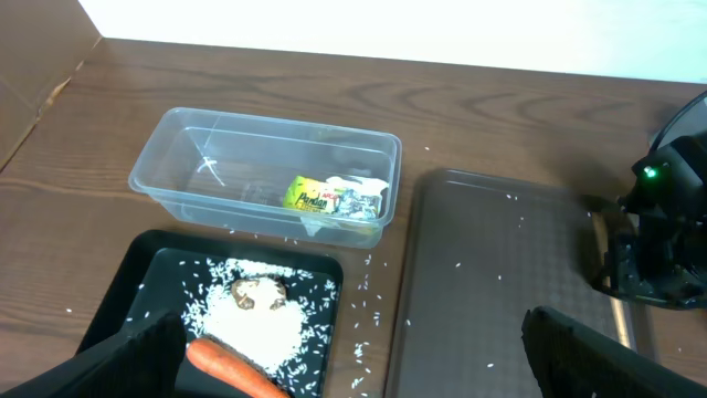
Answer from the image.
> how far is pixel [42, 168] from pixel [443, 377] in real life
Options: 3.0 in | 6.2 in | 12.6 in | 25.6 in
25.6 in
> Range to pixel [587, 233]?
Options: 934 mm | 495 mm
495 mm
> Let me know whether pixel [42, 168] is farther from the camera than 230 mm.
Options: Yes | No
Yes
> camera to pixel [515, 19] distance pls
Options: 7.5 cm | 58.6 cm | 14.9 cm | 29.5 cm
58.6 cm
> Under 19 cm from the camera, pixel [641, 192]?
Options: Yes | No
No
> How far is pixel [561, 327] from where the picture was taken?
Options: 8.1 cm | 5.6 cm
8.1 cm
